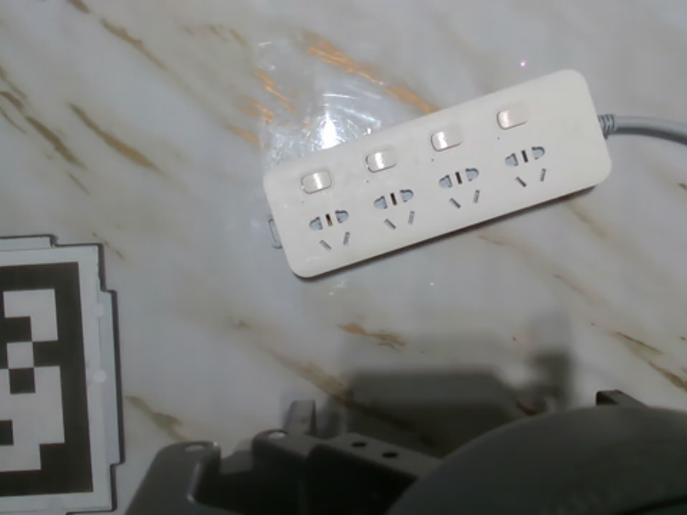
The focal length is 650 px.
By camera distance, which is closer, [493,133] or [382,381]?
[493,133]

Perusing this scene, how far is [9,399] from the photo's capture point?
1.393ft

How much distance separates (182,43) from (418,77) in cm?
15.6

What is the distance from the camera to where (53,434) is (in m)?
0.425

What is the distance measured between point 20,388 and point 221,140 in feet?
0.683

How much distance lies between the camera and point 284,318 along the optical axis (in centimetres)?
42.7

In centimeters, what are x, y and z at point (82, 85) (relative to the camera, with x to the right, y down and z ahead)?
(-17.1, -11.3, 42.7)

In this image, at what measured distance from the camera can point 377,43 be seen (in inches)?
16.71

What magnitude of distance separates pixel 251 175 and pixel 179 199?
0.050 meters

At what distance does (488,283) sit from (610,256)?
0.267 feet

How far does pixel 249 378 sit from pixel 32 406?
14.3cm

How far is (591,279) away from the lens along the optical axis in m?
0.427

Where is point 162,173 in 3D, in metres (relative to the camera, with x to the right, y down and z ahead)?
(-0.119, -0.055, 0.427)

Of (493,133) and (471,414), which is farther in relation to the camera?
(471,414)

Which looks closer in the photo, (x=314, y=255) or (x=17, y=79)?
(x=314, y=255)

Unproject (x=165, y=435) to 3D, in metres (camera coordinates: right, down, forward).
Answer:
(-0.118, 0.118, 0.428)

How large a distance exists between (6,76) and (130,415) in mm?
237

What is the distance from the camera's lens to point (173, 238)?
42.8 cm

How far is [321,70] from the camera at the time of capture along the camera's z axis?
425 millimetres

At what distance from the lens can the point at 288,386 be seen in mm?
428

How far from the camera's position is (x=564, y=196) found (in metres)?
0.426
